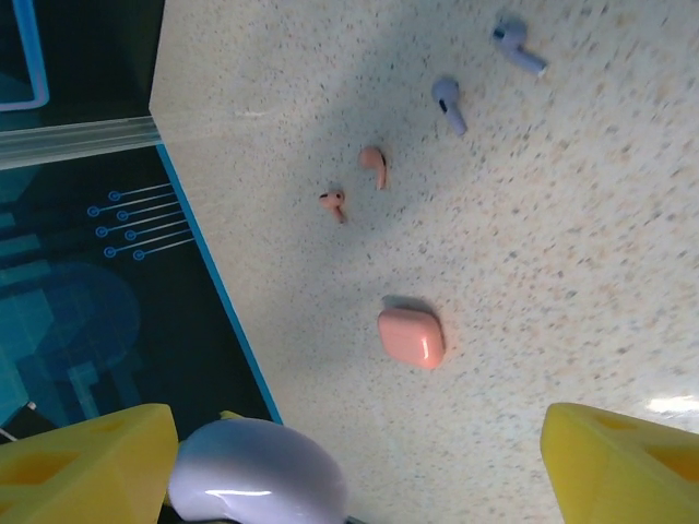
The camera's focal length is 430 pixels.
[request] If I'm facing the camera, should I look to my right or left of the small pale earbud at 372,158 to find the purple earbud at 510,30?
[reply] left
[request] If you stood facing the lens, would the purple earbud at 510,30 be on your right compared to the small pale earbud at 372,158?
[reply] no
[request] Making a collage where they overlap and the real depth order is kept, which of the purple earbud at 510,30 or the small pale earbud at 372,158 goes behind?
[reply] the small pale earbud
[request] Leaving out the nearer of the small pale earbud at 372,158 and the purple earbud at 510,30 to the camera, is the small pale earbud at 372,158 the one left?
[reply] yes
